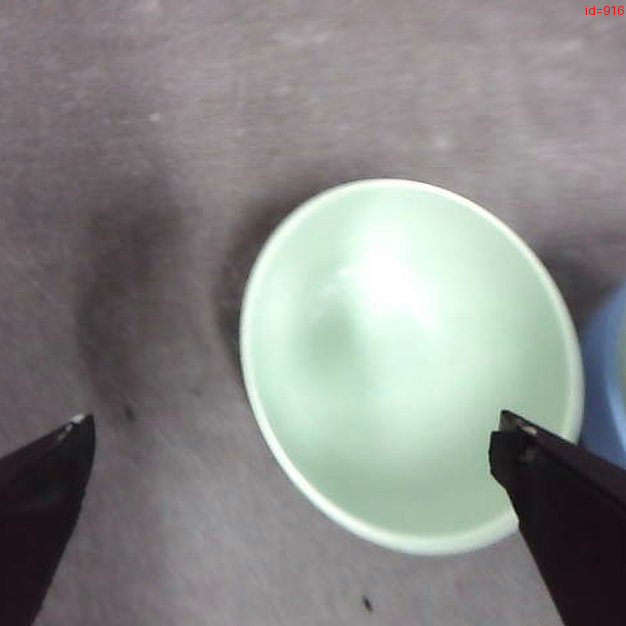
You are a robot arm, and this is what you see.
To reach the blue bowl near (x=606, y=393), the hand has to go right.
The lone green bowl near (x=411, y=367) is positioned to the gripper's right.
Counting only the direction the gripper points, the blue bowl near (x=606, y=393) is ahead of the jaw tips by 10.5cm.
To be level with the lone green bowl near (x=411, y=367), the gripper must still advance 13.8cm.
